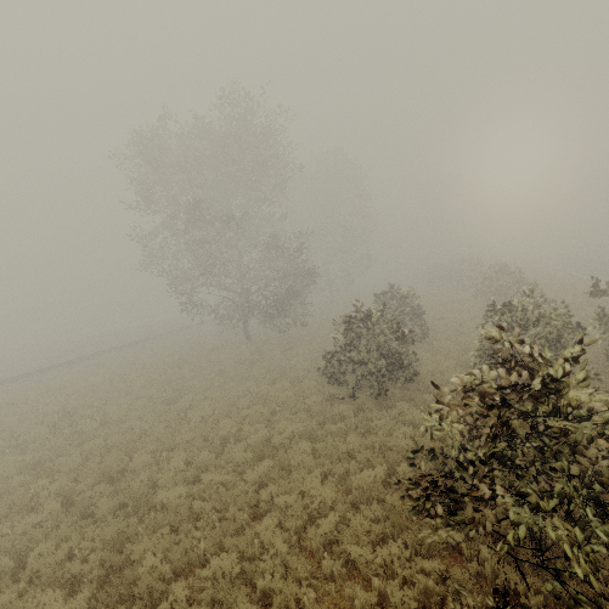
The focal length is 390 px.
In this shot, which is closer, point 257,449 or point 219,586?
point 219,586

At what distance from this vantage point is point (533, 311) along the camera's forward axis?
1120 centimetres

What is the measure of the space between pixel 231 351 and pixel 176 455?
15786 mm

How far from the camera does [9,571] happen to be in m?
8.03

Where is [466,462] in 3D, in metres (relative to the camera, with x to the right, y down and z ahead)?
(2.75, 2.70, 6.58)

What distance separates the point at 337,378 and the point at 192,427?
5.89 metres

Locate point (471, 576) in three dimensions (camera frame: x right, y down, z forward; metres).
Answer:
(2.55, 4.19, 5.88)

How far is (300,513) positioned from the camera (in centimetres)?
816

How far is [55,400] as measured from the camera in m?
21.4

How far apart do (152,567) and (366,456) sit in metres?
5.27

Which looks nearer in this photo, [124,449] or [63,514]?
[63,514]

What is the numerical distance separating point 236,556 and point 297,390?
30.2ft

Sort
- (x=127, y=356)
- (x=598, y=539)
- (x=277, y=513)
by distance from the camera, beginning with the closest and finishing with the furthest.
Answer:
(x=598, y=539)
(x=277, y=513)
(x=127, y=356)

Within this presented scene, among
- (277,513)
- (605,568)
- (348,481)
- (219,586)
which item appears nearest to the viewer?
(605,568)

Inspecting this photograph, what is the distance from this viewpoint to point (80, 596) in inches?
259

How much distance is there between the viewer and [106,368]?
30.3 m

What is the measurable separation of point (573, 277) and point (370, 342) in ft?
101

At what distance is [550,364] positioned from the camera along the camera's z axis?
5.19m

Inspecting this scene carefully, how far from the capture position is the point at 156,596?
21.6ft

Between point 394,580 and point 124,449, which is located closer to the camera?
point 394,580

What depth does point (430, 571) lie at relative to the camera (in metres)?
6.23
